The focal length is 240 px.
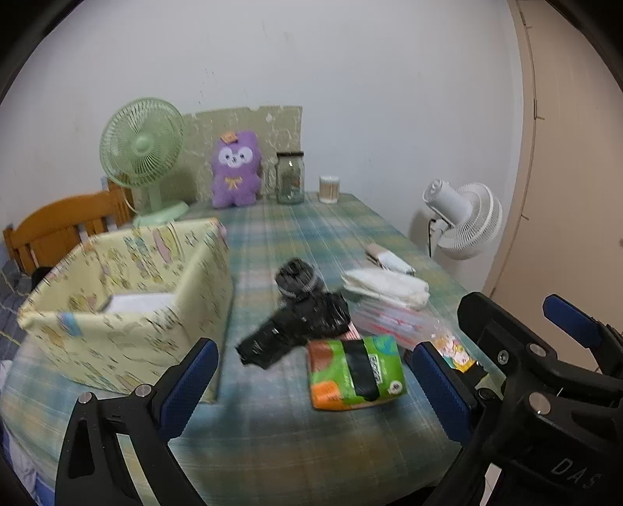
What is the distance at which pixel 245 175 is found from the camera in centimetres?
56.5

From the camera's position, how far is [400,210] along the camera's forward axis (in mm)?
820

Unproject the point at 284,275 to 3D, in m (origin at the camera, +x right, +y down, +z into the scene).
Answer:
(-0.030, 0.003, 0.244)

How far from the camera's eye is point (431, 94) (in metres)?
0.590

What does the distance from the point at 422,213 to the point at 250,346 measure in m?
0.852

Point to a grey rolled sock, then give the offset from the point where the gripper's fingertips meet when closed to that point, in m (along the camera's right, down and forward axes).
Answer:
(296, 279), offset (-0.017, -0.028, 0.113)

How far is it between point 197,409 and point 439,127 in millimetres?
984

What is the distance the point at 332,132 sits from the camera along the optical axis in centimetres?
63.1

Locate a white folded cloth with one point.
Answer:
[385,285]

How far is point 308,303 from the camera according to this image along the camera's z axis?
223 millimetres

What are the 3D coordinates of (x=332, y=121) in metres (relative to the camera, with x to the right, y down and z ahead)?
(0.056, -0.450, 0.612)

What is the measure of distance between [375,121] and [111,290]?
789 mm

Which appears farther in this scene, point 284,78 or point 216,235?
point 284,78

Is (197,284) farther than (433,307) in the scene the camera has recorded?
No

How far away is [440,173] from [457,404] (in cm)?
92.6

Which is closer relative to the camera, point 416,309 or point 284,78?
point 416,309

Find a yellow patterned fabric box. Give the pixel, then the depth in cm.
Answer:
[129,296], 24.9 cm

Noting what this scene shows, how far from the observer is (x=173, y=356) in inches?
4.86

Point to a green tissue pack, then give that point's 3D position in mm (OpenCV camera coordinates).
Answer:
(354, 371), at (31, 75, 169)

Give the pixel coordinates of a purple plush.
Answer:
(234,173)

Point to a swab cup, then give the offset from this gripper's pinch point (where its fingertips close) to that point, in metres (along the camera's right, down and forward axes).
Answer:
(328, 189), offset (0.039, -0.255, 0.479)

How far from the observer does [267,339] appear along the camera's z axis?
0.652 ft

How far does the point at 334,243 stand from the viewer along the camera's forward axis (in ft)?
1.404
